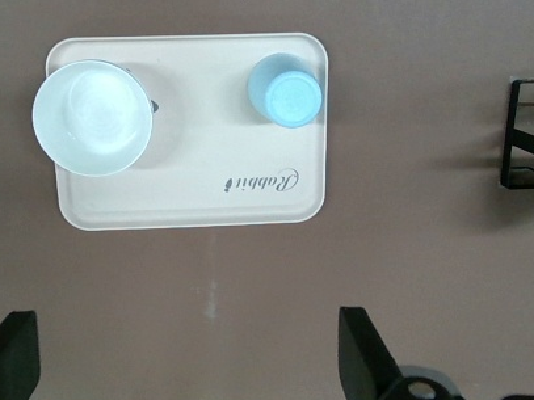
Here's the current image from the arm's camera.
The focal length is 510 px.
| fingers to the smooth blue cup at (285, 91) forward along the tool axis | 0.316 meters |
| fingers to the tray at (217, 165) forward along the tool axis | 0.423 meters |
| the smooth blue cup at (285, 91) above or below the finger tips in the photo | above |
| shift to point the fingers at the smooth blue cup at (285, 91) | 0.067 meters right and 0.068 meters up |
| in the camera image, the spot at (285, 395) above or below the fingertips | below |
